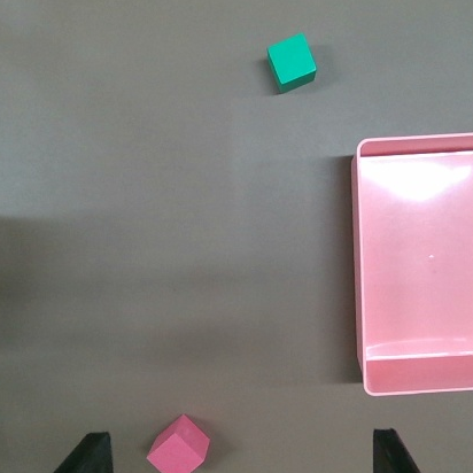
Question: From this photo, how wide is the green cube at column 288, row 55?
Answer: 2.0 inches.

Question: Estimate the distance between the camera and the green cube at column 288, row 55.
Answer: 21.9 inches.

